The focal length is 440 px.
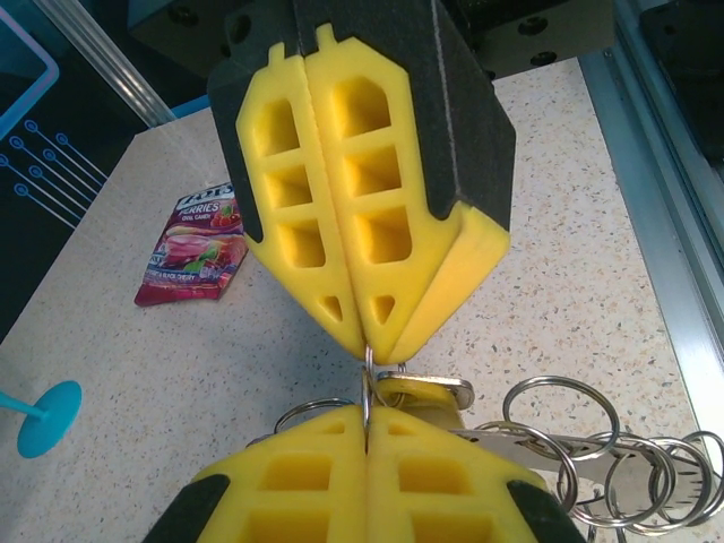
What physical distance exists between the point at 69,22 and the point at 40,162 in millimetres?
236

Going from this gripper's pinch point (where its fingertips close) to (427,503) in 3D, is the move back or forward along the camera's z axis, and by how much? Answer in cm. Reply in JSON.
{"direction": "back", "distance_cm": 3.4}

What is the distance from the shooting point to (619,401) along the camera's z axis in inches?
9.41

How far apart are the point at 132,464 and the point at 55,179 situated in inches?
19.58

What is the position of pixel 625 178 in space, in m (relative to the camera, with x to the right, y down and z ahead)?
(0.197, -0.069, 0.326)

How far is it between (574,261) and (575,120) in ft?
0.489

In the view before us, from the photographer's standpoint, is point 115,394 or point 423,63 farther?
point 115,394

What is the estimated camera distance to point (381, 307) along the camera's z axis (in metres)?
0.088

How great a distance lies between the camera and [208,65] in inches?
4.61

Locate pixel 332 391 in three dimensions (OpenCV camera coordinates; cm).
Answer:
(-2.2, 8.7, 31.7)

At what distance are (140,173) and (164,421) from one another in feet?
1.500

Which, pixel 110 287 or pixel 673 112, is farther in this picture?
pixel 110 287

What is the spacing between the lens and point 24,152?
614 millimetres

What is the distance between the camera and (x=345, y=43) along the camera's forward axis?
7.5 centimetres

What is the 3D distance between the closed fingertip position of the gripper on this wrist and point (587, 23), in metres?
0.105

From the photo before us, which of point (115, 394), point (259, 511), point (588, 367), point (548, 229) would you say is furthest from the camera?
point (115, 394)

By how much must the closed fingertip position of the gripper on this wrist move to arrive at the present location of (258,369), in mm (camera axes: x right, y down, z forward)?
(-85, 46, 265)

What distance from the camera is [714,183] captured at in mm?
292

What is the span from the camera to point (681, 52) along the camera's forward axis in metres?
0.353

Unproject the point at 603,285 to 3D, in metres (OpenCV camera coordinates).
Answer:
(0.154, 0.009, 0.280)

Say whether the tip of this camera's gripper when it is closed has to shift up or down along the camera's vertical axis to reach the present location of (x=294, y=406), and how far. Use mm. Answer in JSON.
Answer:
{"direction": "down", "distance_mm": 65}

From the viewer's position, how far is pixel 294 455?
7.2cm

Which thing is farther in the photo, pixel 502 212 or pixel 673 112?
pixel 673 112

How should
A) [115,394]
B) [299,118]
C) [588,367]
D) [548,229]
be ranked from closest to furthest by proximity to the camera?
[299,118] < [588,367] < [548,229] < [115,394]

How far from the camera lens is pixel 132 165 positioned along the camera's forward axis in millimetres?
716

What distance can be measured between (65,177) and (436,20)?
761 mm

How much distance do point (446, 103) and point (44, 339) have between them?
60.3 centimetres
